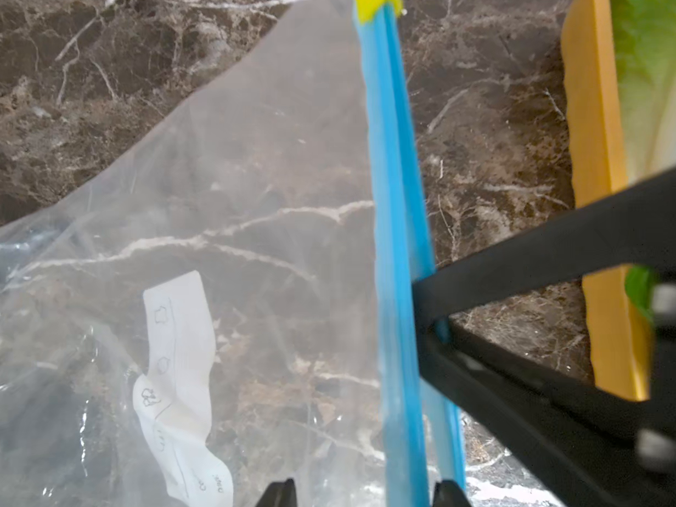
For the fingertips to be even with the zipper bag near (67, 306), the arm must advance 6.7 in.
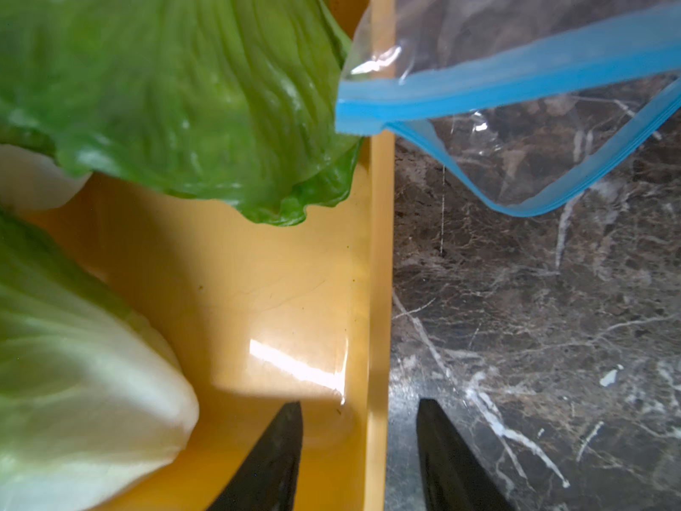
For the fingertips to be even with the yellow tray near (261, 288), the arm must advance 3.6 in.
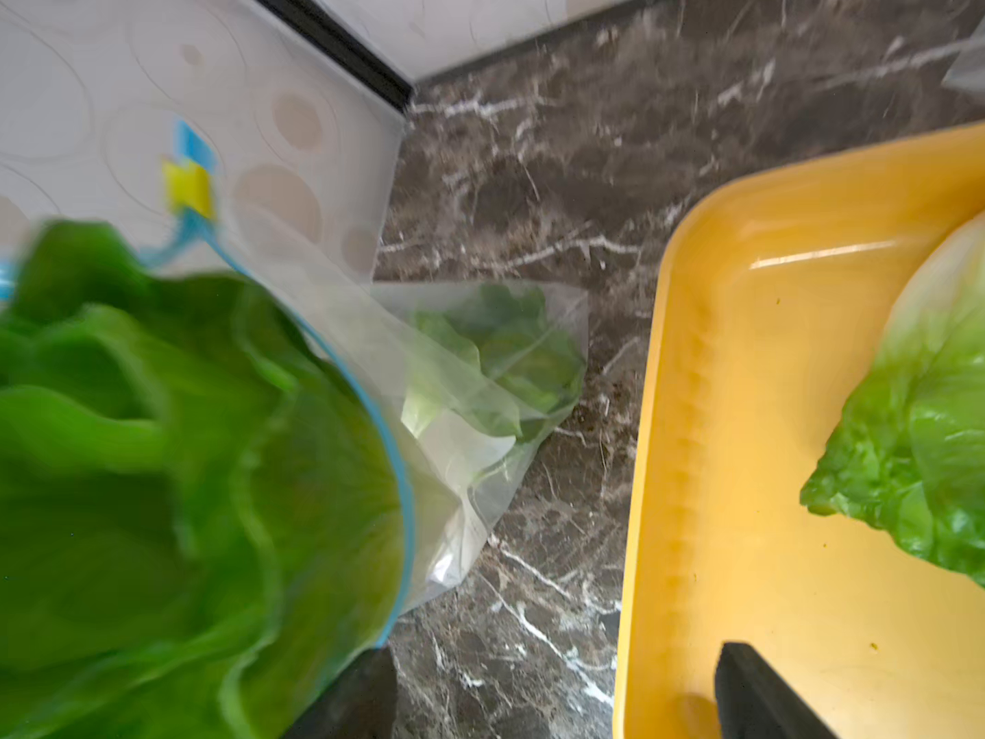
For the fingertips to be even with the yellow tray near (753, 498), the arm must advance 7.3 in.
